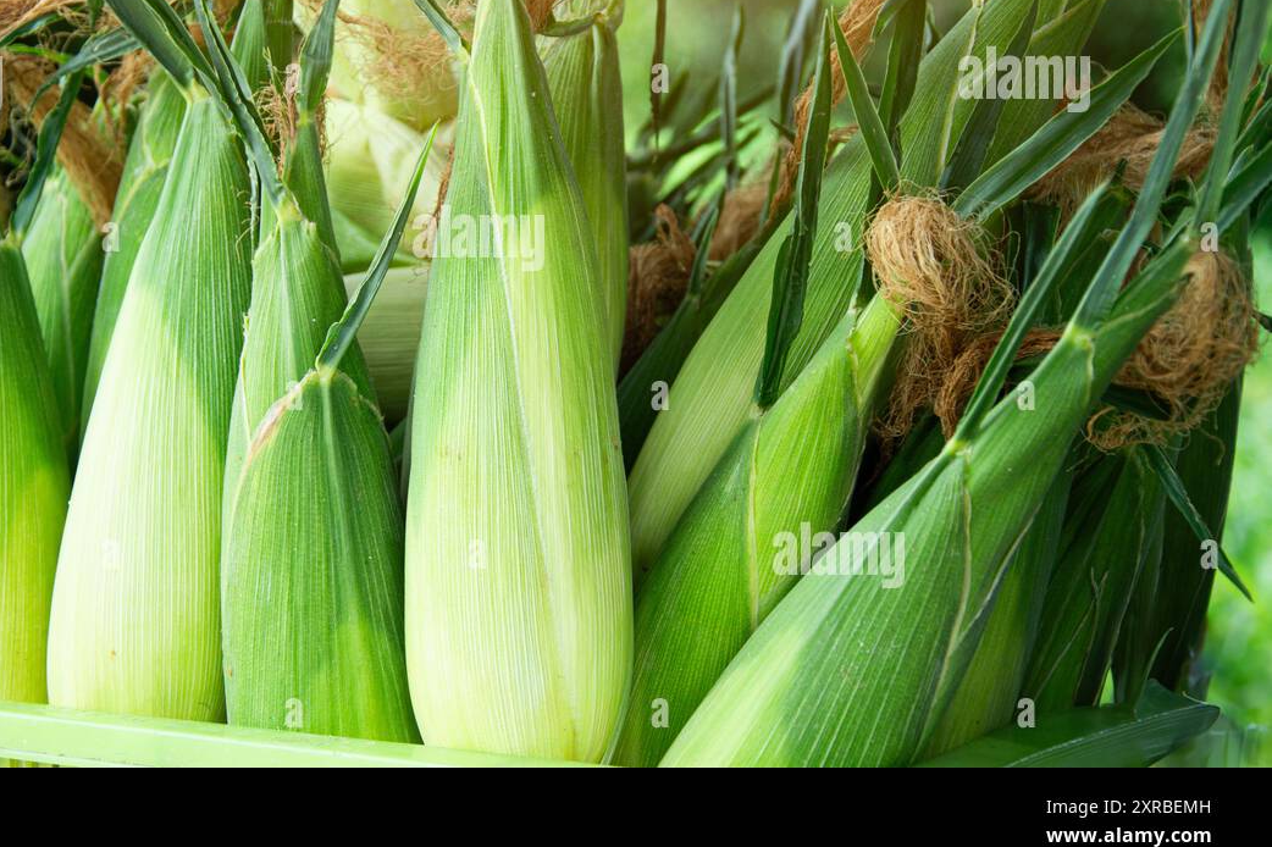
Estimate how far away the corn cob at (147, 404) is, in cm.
54.2
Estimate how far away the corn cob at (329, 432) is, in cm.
49.9
